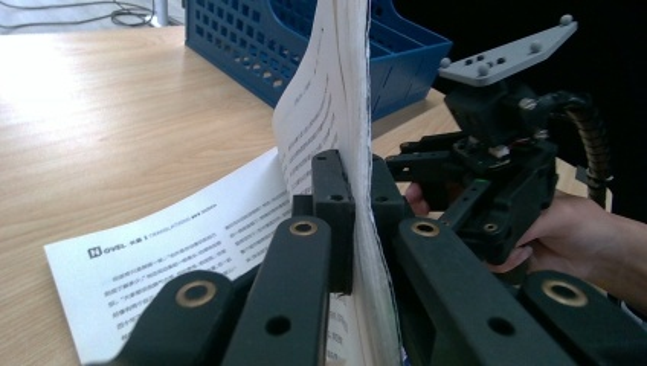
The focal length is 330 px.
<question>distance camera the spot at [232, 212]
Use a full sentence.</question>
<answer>The estimated depth of the spot at [232, 212] from the camera is 24.5 centimetres.</answer>
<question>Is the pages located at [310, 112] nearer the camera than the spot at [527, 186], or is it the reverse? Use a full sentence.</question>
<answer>In the depth comparison of the pages located at [310, 112] and the spot at [527, 186], the closer one is the pages located at [310, 112].</answer>
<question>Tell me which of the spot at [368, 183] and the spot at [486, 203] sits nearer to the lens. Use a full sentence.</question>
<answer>Checking the spot at [368, 183] against the spot at [486, 203], the one with less depth is the spot at [368, 183].</answer>
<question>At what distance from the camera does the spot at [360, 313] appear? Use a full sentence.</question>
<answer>Looking through the camera, the spot at [360, 313] is about 8.5 centimetres away.</answer>
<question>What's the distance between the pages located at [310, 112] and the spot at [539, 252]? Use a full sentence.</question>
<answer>The distance separating the pages located at [310, 112] and the spot at [539, 252] is roughly 19.2 centimetres.</answer>
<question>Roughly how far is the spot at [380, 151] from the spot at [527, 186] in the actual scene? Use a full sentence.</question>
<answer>The estimated distance from the spot at [527, 186] to the spot at [380, 151] is 19.3 centimetres.</answer>
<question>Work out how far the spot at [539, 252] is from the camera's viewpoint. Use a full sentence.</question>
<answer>From where the picture was taken, the spot at [539, 252] is about 22.9 centimetres away.</answer>
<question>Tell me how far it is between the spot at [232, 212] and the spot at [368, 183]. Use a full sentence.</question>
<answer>The distance of the spot at [232, 212] from the spot at [368, 183] is about 18.0 centimetres.</answer>
